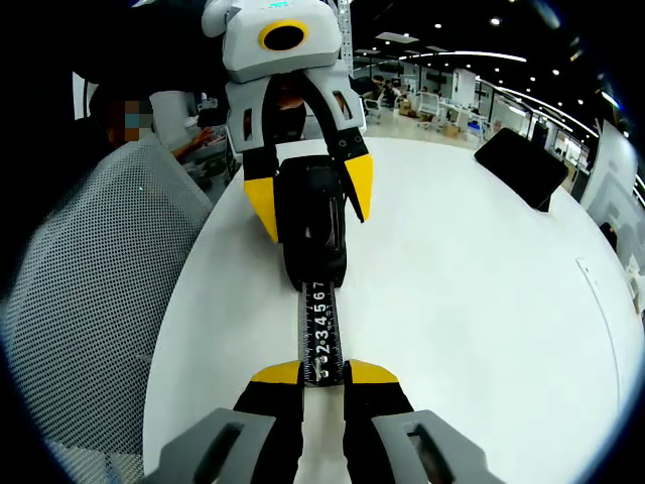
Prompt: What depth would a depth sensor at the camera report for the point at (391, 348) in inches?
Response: Close to 5.3 in.

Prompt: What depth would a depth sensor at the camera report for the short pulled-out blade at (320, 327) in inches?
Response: Close to 5.2 in.

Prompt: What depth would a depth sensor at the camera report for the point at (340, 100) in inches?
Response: Close to 4.8 in.

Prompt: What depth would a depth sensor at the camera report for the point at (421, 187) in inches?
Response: Close to 10.8 in.

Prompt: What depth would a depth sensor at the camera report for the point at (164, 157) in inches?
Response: Close to 8.4 in.

